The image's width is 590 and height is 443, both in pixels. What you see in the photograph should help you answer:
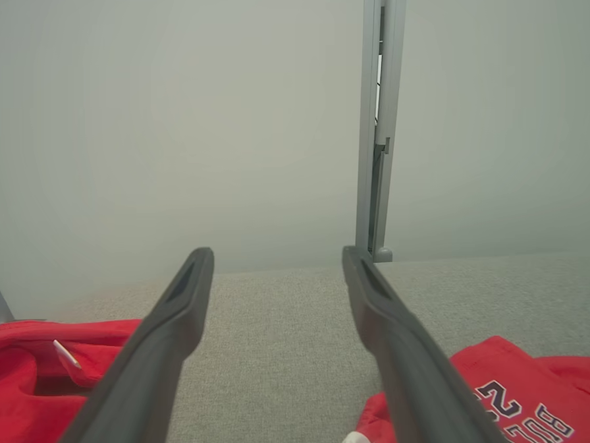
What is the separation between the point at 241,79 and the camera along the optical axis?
2.068ft

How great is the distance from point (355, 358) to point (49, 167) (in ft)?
2.475

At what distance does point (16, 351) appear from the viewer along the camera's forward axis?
0.238 meters

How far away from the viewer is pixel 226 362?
1.012ft

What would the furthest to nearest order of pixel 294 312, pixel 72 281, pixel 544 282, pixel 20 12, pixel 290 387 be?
pixel 72 281
pixel 20 12
pixel 544 282
pixel 294 312
pixel 290 387

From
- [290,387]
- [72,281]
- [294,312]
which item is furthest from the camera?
[72,281]

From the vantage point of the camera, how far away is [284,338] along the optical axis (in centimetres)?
33.5

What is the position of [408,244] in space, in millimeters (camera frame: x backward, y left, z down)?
(-790, -274, 56)

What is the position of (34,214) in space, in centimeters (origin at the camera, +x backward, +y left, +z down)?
(-73.2, 61.6, -1.7)

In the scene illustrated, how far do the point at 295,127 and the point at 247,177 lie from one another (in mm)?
148

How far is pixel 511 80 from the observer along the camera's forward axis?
2.107ft

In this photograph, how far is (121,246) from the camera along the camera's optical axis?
77.0cm

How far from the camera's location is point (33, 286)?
81.5 centimetres

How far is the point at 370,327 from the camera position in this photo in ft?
0.265

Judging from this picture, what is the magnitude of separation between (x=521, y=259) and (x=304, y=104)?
46.1cm

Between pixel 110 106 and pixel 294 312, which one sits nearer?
pixel 294 312

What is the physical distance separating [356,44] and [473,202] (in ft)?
1.408

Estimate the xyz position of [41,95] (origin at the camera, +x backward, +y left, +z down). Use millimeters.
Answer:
(-630, 512, -255)

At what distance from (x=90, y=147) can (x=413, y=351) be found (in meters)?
0.784

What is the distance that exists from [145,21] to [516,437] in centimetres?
75.8

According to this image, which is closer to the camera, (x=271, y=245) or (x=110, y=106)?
(x=110, y=106)

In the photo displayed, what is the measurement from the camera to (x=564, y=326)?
329 millimetres

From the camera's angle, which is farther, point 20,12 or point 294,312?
point 20,12
